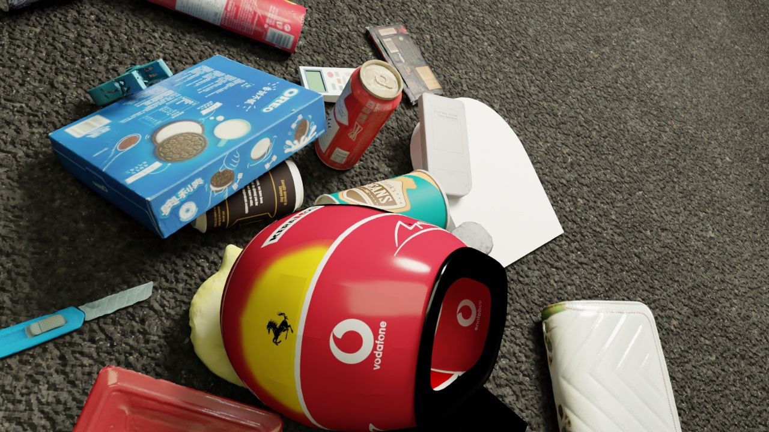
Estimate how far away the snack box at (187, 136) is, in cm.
62.6
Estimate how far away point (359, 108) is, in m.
0.676
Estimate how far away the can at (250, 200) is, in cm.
66.0
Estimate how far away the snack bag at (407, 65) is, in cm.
89.7
